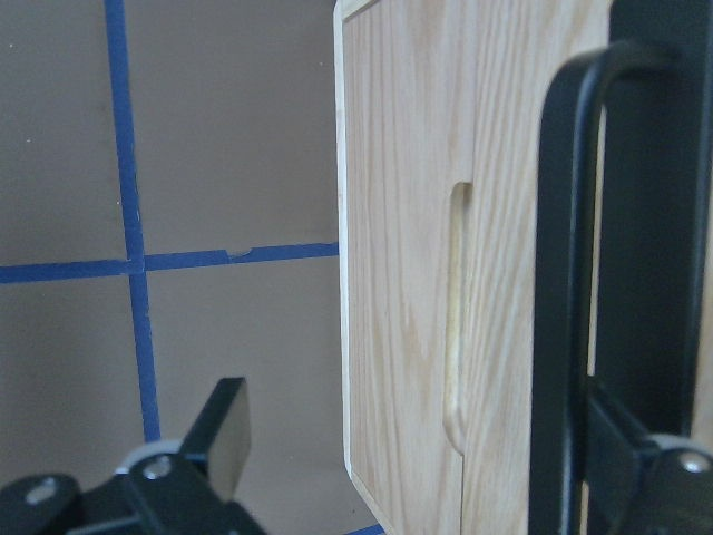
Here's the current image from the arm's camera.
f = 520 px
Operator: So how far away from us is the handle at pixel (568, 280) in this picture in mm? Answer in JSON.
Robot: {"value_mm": 126}
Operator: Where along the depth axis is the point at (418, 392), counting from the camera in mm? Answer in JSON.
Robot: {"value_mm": 273}
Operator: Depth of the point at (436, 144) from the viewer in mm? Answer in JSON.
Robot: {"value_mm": 238}
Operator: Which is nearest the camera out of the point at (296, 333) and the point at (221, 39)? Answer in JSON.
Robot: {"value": "point at (221, 39)"}
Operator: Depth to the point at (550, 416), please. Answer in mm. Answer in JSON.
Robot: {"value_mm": 134}
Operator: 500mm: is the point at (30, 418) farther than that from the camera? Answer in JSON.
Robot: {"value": false}
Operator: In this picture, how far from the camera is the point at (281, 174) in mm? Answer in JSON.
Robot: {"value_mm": 341}
